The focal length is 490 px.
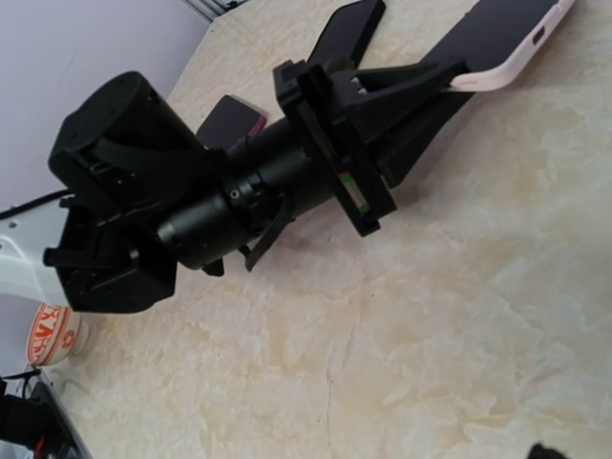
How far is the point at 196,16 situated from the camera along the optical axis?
0.91m

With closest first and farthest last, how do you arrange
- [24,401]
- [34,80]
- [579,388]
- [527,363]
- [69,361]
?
[579,388]
[527,363]
[24,401]
[69,361]
[34,80]

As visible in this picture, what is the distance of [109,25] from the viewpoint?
803mm

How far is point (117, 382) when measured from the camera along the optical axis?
1.692 feet

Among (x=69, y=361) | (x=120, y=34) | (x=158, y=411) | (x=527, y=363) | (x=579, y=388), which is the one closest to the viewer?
(x=579, y=388)

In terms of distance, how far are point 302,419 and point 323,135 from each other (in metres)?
0.19

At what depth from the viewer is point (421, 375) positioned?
271 millimetres

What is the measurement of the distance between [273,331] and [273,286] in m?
0.04

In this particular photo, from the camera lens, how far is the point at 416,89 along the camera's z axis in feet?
0.82

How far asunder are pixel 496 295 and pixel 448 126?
0.455ft

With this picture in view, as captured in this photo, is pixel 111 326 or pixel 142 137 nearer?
pixel 142 137

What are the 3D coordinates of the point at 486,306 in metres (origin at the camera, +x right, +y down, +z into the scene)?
(0.104, 0.043, 0.263)

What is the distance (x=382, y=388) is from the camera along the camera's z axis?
285 mm

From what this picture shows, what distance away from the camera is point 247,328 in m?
0.40

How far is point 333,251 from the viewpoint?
37.0 centimetres

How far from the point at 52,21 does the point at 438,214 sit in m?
0.75

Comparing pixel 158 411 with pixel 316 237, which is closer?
pixel 316 237

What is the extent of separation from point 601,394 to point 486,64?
180 mm

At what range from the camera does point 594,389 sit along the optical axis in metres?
0.20

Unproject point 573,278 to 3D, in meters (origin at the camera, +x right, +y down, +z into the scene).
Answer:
(0.141, 0.025, 0.233)

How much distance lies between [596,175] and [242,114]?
416 millimetres

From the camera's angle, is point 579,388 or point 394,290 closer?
point 579,388

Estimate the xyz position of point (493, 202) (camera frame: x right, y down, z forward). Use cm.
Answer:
(11.9, -1.7, 28.9)
